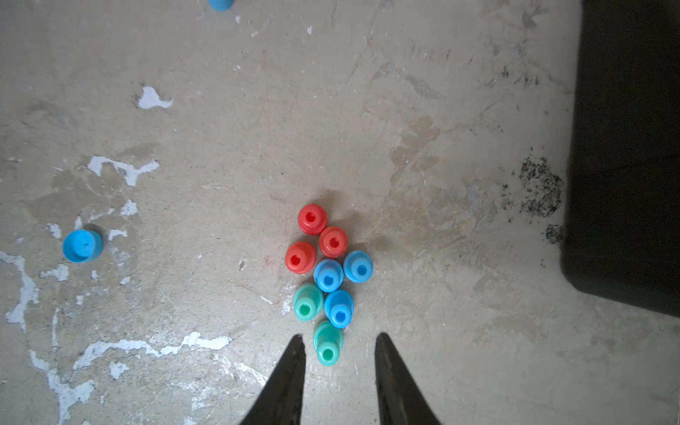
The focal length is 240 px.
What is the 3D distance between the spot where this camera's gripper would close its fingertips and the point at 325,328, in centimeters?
11.5

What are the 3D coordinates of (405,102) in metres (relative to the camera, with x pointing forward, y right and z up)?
(0.239, 0.067, 0.102)

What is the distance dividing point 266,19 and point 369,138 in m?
0.152

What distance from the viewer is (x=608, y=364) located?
0.742 ft

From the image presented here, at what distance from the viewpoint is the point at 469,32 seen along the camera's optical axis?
251 mm

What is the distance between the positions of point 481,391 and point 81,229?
0.377 m

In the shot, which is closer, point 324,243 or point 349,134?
point 324,243

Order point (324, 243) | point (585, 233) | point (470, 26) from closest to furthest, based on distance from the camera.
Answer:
point (324, 243) < point (585, 233) < point (470, 26)

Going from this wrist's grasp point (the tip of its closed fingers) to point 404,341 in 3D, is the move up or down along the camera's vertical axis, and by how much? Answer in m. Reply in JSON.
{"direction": "down", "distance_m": 0.060}

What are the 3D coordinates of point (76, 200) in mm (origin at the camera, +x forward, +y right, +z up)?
(213, -234, 9)

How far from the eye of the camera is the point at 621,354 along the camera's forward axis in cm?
22.8

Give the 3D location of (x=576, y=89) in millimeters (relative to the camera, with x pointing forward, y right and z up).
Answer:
(251, 251, 120)

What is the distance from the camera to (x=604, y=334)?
0.229m

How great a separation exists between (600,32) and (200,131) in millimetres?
399

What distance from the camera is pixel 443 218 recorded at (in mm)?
231

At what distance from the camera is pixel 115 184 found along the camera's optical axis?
216 millimetres

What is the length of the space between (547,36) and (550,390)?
13.12 inches

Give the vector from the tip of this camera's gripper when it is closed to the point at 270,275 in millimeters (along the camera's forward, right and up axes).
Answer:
(121, -62, -3)

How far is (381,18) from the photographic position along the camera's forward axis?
24.7 cm

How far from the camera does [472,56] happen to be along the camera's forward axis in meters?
0.249

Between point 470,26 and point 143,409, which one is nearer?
point 143,409

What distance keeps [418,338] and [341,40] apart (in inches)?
10.99

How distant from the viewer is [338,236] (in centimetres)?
18.7

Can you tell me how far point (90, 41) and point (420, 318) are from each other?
394 mm

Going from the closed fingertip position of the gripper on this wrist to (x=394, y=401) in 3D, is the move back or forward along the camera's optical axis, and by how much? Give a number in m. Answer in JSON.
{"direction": "back", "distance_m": 0.028}

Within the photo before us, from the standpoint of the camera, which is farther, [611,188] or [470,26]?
[470,26]

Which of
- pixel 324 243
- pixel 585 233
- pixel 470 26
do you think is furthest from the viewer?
pixel 470 26
